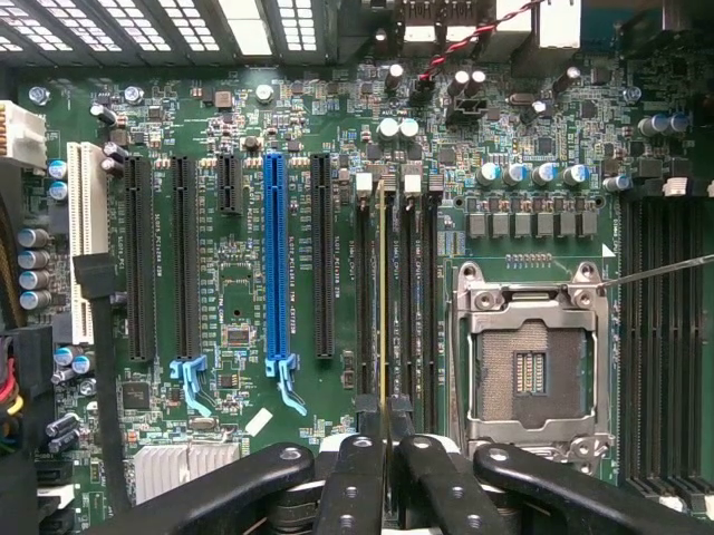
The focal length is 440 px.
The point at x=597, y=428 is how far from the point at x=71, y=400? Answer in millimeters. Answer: 247 millimeters.
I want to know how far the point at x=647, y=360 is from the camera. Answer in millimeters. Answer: 206 millimeters.
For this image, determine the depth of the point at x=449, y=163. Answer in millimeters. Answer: 204 millimeters.
